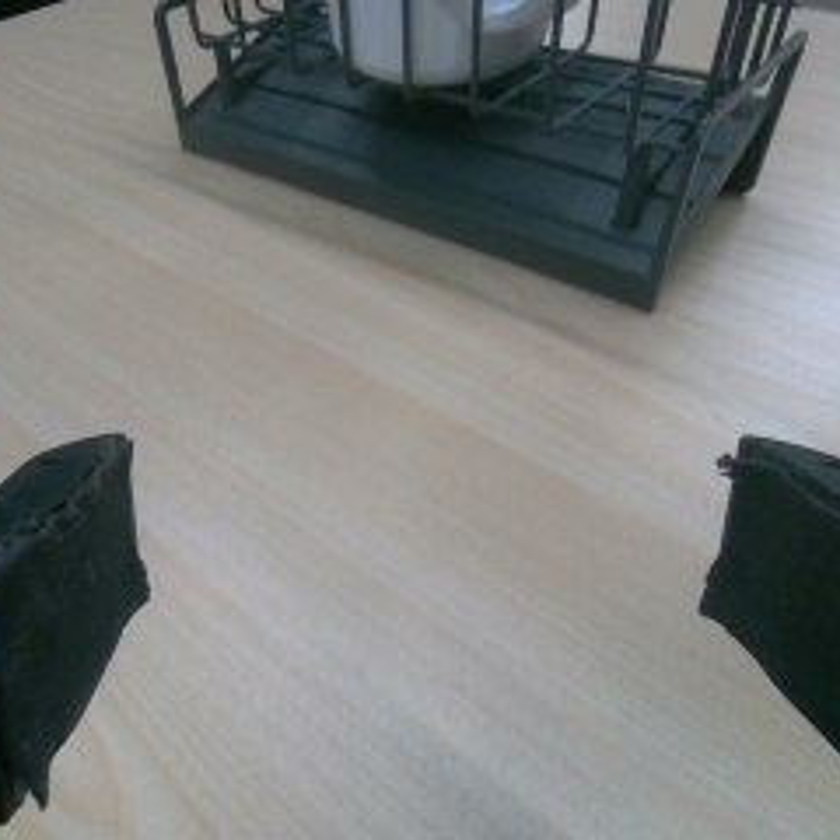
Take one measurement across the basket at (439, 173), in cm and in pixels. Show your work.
Physical size ≈ 21.9 cm
Edge pixels: (204, 155), (743, 155)
Apparent size = 743 - 204 = 539 px
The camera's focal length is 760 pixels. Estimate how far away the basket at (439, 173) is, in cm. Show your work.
Depth = focal length * physical size / apparent size = 760 * 21.9 / 539 = 30.9 cm
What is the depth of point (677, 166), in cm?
25.7
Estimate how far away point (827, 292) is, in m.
0.250
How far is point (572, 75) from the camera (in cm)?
28.4
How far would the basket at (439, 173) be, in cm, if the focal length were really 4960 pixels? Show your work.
Depth = focal length * physical size / apparent size = 4960 * 21.9 / 539 = 201.5 cm
